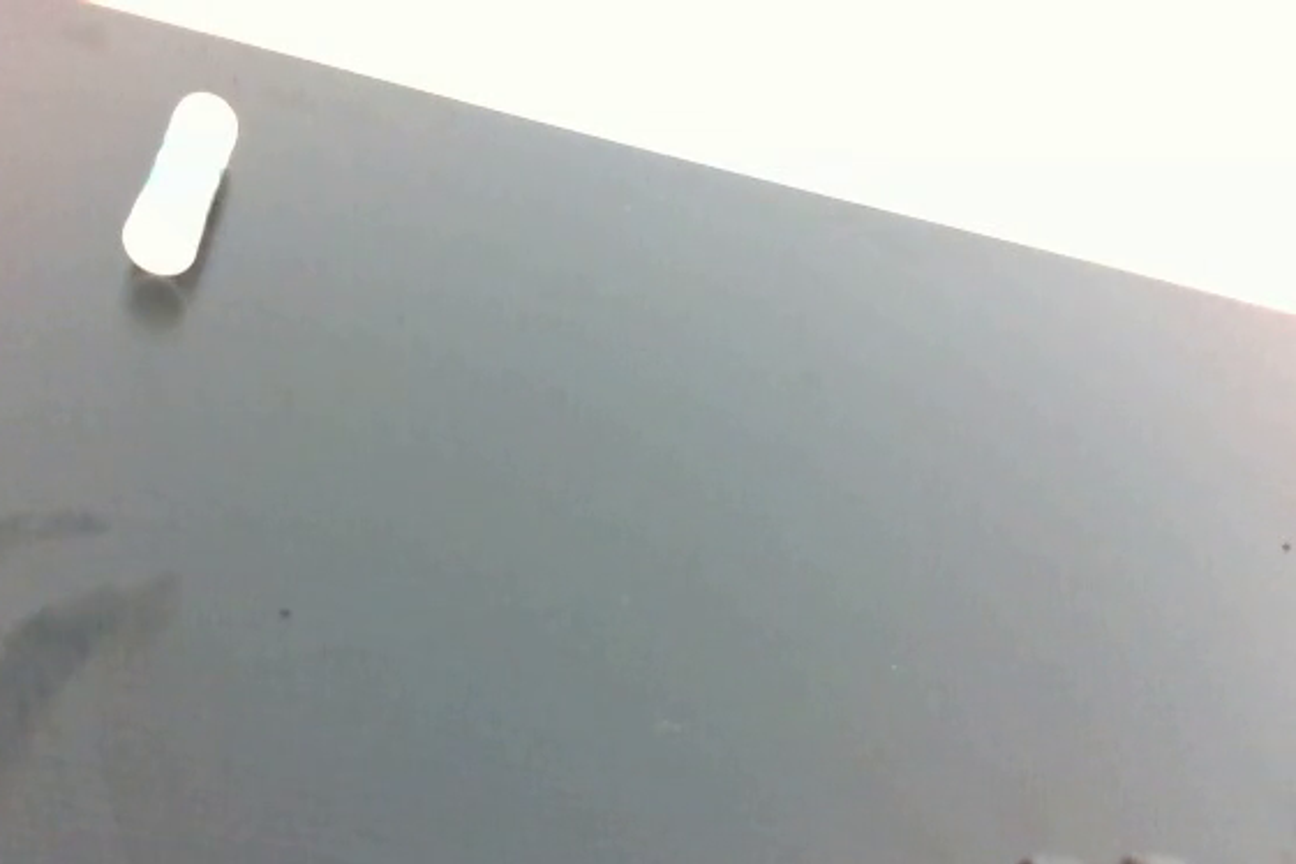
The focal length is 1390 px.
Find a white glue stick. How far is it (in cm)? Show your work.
Pixel: (181, 183)
Endpoints: (146, 178), (218, 203)
Span in pixels = sqrt((218 - 146)**2 + (203 - 178)**2) = 76 px
Real span ~ 2.3 cm
Depth = focal length * real span / span in pixels = 1390 * 2.3 / 76 = 42.1 cm
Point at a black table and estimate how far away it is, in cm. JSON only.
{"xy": [557, 604], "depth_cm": 35.2}
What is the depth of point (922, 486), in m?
0.444
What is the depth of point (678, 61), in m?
0.595
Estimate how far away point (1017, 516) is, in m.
0.446
